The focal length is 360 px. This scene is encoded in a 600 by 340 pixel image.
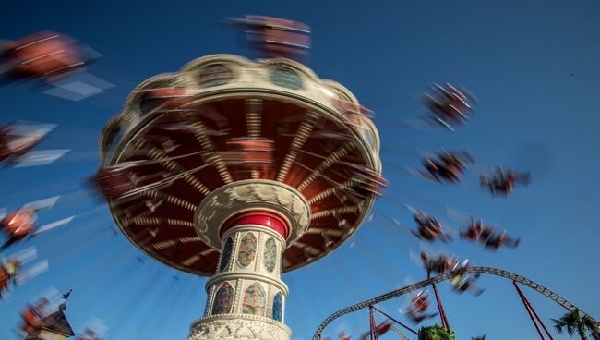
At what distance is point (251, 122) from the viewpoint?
8.91 metres

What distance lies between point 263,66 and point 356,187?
14.8 feet

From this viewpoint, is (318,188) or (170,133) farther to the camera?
(318,188)

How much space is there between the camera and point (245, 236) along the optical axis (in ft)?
31.9

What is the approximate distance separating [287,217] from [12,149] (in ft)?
22.9

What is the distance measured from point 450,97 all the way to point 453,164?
6.79 ft

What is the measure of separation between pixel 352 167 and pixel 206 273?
25.3ft

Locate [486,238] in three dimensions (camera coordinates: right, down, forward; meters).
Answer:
(6.14, 2.27, 11.95)

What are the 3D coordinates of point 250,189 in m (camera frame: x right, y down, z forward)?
(-1.38, 0.55, 10.11)

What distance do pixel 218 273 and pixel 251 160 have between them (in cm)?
299

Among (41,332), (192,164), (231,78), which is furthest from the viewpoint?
(41,332)

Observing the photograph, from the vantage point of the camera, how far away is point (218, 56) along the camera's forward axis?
27.6ft

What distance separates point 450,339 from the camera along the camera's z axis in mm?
13219

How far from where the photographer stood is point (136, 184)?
392 inches

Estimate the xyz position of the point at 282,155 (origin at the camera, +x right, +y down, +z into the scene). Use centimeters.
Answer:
(-46, -38, 971)

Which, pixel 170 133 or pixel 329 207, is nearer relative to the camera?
pixel 170 133

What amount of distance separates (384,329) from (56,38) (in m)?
23.1

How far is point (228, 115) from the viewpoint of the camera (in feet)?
28.5

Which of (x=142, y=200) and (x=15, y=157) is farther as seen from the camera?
(x=142, y=200)

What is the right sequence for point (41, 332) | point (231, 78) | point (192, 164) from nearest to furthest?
point (231, 78) → point (192, 164) → point (41, 332)

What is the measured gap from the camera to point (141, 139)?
349 inches

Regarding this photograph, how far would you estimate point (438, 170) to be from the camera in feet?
35.2

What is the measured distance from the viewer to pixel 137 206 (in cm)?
1090
